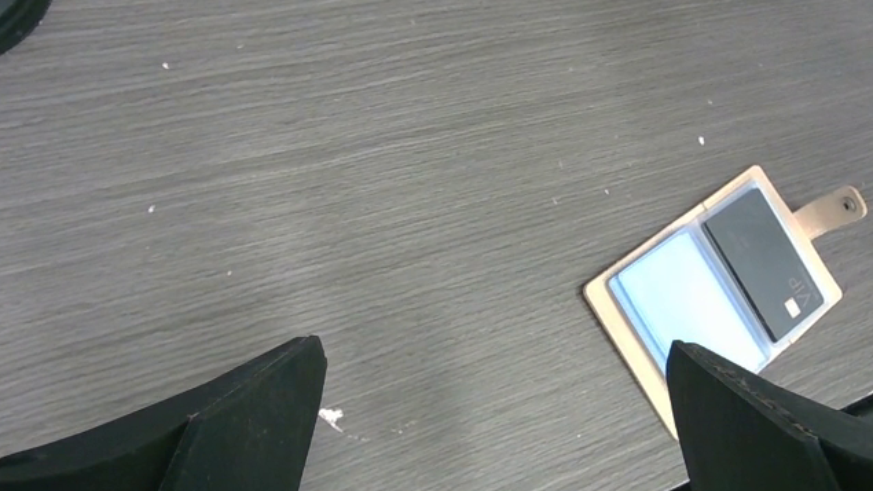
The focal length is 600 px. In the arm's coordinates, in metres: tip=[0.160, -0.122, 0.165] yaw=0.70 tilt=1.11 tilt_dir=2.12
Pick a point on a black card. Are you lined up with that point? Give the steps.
Black card: at (745, 231)
Going straight down, the gripper lands at: (400, 383)
Offset right in the picture ≈ 0.208 m
Offset up in the picture ≈ 0.096 m
Picture right, in the arm's axes = (cos(yaw), sin(yaw)) = (cos(0.70), sin(0.70)) = (0.765, 0.644)
Picture up, in the arm's axes = (-sin(yaw), cos(yaw)) = (-0.644, 0.765)
Move = offset right · picture right + offset up · picture up = 0.208 · (0.765, 0.644) + 0.096 · (-0.644, 0.765) = (0.097, 0.207) m
New position = tip + move = (0.160, -0.122) + (0.097, 0.207) = (0.257, 0.085) m
Distance to move = √(0.097² + 0.207²) = 0.229 m
Lined up (within 0.02 m)? 0.229 ≥ 0.02, so no
